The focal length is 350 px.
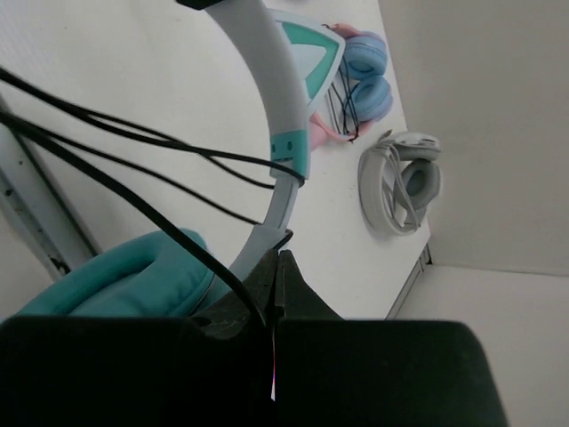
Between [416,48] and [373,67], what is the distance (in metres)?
0.22

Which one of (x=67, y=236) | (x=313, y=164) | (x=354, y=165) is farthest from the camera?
(x=354, y=165)

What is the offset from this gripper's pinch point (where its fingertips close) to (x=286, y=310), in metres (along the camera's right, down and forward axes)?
(0.005, 0.004, -0.068)

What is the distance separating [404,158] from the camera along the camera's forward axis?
689mm

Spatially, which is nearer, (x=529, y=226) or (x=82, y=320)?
(x=82, y=320)

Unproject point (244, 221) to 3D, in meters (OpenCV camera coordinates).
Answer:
(-0.059, 0.013, 0.432)

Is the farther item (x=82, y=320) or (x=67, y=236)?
(x=67, y=236)

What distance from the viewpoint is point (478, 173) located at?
2.530ft

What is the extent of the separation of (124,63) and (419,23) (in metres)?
0.59

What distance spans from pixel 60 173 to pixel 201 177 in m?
0.14

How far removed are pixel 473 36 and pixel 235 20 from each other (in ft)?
2.16

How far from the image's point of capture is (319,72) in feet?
0.58

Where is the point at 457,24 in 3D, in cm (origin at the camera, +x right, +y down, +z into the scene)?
(31.1, -35.2, 65.1)

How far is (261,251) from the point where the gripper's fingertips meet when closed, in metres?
0.02

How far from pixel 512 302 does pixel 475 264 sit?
0.14 m

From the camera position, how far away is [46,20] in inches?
10.92

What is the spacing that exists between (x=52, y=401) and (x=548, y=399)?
2.540 feet

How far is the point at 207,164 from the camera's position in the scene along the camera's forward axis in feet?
1.29

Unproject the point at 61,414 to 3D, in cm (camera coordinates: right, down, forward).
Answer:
(-1.9, 1.7, 2.8)

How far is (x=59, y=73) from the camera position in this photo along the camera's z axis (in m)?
0.28

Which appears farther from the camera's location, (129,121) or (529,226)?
(529,226)

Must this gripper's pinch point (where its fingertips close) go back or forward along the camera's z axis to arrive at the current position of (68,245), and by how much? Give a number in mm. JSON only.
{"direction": "forward", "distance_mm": 143}

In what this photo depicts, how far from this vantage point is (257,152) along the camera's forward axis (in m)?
0.45

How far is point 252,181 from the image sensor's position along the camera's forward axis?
17.35 inches

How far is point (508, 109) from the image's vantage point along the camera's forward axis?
0.68m

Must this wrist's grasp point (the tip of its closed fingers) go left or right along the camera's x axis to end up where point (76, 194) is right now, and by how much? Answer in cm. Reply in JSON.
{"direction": "left", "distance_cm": 17.7}

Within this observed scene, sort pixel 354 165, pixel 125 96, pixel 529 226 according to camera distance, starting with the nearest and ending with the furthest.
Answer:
pixel 125 96 → pixel 354 165 → pixel 529 226
